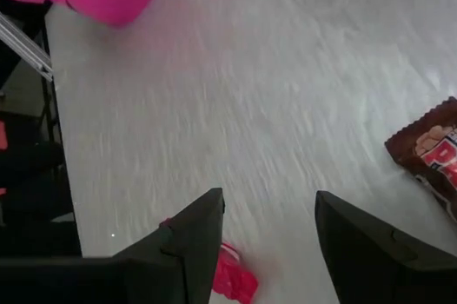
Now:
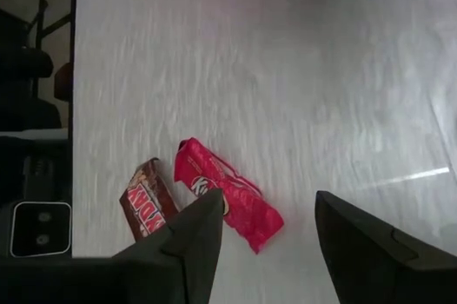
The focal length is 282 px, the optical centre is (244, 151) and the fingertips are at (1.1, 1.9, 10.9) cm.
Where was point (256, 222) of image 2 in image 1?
[237, 284]
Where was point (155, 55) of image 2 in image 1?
[127, 145]
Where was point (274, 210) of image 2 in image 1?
[247, 273]
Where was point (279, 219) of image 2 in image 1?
[253, 280]
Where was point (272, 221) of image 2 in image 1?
[248, 283]
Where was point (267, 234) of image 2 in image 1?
[248, 293]
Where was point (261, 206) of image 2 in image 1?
[236, 271]
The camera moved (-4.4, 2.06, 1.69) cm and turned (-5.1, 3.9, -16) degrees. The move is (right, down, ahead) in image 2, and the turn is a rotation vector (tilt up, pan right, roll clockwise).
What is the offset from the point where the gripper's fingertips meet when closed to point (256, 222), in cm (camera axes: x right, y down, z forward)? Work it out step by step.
Match in image 1: (237, 284)
Lens distortion: small
Without the rotation = (237, 284) rotated by (5.1, -3.9, 16) degrees = (187, 246)
Disparity in x = 187 - 256 = -69 px
Pixels from centre = 187 - 244 = -57 px
Depth = (focal length · move right - pixels from centre · move ahead) / disparity = (282 · (-4.4) - (-57) · 1.69) / (-69) = (-1240.8 - (-96.33)) / (-69) = -1144.47 / (-69) = 16.6 cm
Right of the camera = (x - centre x) · depth / focal length = (256 - 244) · 16.6 / 282 = 0.7 cm
Down from the camera = (y - centre y) · depth / focal length = (222 - 151) · 16.6 / 282 = 4.2 cm
Offset = (right, down, depth) - fingertips = (0.7, 4.2, 16.6) - (1.1, 1.9, 10.9) = (-0.4, 2.3, 5.7) cm
Between the fingers? no
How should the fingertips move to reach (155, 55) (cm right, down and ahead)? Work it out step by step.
Match in image 1: (127, 145)
Lens distortion: small
Without the rotation = (127, 145) rotated by (5.1, -3.9, 16) degrees = (113, 83)
Disparity in x = 113 - 155 = -42 px
Pixels from centre = 113 - 244 = -131 px
Depth = (focal length · move right - pixels from centre · move ahead) / disparity = (282 · (-4.4) - (-131) · 1.69) / (-42) = (-1240.8 - (-221.39)) / (-42) = -1019.41 / (-42) = 24.3 cm
Right of the camera = (x - centre x) · depth / focal length = (155 - 244) · 24.3 / 282 = -7.7 cm
Down from the camera = (y - centre y) · depth / focal length = (55 - 151) · 24.3 / 282 = -8.3 cm
Offset = (right, down, depth) - fingertips = (-7.7, -8.3, 24.3) - (1.1, 1.9, 10.9) = (-8.8, -10.2, 13.4) cm
Between the fingers? no
